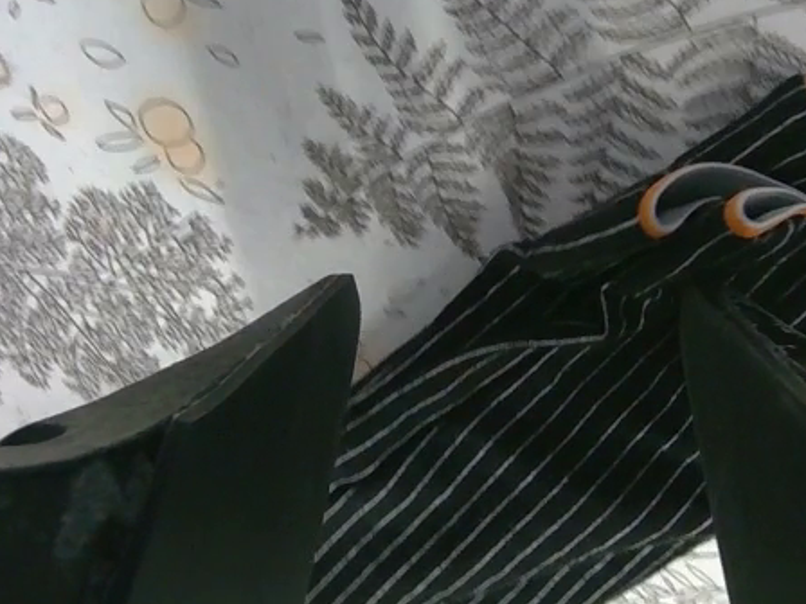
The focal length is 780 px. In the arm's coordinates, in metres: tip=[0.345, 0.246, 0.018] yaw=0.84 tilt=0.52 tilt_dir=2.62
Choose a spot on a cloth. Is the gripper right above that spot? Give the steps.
Cloth: pixel (520, 502)
Spot straight below the gripper: (520, 278)
Offset right in the picture ≈ 0.000 m
Offset up in the picture ≈ -0.050 m
Picture right, in the arm's axes = (cos(yaw), sin(yaw)) = (cos(0.84), sin(0.84)) = (0.667, 0.745)
Picture up, in the arm's axes = (-sin(yaw), cos(yaw)) = (-0.745, 0.667)
Move = offset right * picture right + offset up * picture up = 0.000 * (0.667, 0.745) + (-0.050) * (-0.745, 0.667) = (0.037, -0.033) m
Goal = tip + move = (0.345, 0.246) + (0.037, -0.033) = (0.382, 0.213) m
Distance to move = sqrt(0.037^2 + (-0.033)^2) = 0.050 m
Lined up (within 0.02 m)? 0.050 >= 0.02, so no
